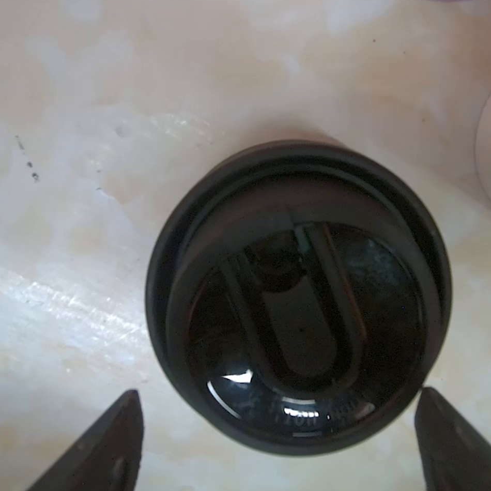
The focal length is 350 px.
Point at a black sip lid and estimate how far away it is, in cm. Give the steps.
Position in the image: (298, 287)
Edges: (184, 198), (415, 394)
Span in the image = √((415 − 184)² + (394 − 198)²) = 303 px
Real span ≈ 7.7 cm
Depth = focal length × real span / span in the image = 350 × 7.7 / 303 = 8.9 cm
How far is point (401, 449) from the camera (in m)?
0.152
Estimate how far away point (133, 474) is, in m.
0.089
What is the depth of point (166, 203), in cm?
12.2
